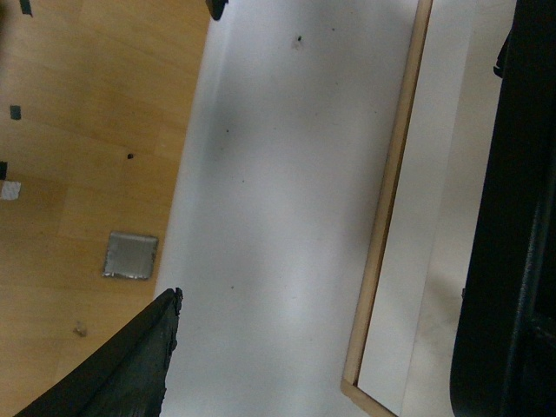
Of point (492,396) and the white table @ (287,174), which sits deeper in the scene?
the white table @ (287,174)
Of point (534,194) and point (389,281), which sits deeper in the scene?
point (389,281)
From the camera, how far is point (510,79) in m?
0.087 metres
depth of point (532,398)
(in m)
0.077 metres
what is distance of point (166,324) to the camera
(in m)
0.091 metres
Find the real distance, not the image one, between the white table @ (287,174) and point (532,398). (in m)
0.182 metres
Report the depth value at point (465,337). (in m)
0.088 metres
